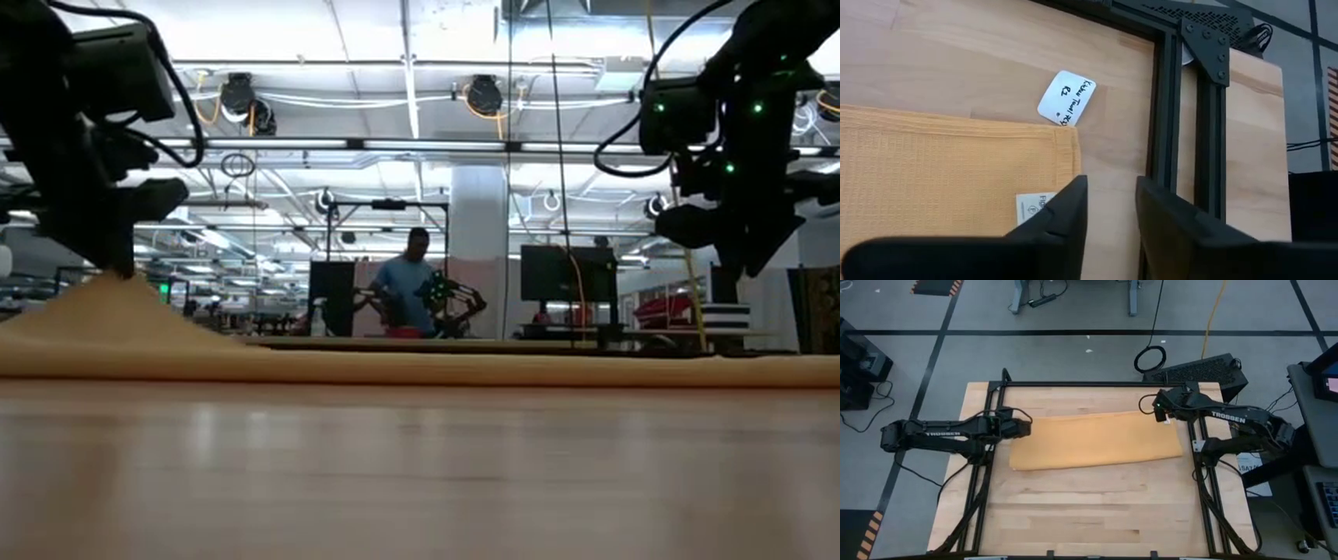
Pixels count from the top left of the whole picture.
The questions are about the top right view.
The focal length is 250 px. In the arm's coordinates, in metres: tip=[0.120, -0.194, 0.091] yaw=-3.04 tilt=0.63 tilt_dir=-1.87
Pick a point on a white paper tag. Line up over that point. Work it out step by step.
White paper tag: at (1067, 99)
Going straight down, the gripper lands at: (1068, 189)
Offset right in the picture ≈ -0.003 m
Offset up in the picture ≈ 0.077 m
Picture right, in the arm's axes = (cos(yaw), sin(yaw)) = (cos(-3.04), sin(-3.04)) = (-0.995, -0.101)
Picture up, in the arm's axes = (-sin(yaw), cos(yaw)) = (0.101, -0.995)
Move = offset right × picture right + offset up × picture up = -0.003 × (-0.995, -0.101) + 0.077 × (0.101, -0.995) = (0.011, -0.076) m
New position = tip + move = (0.120, -0.194) + (0.011, -0.076) = (0.131, -0.270) m
Length of the move = √(0.011² + (-0.076)²) = 0.077 m
Already lined up (within 0.02 m)? 0.077 ≥ 0.02, so no
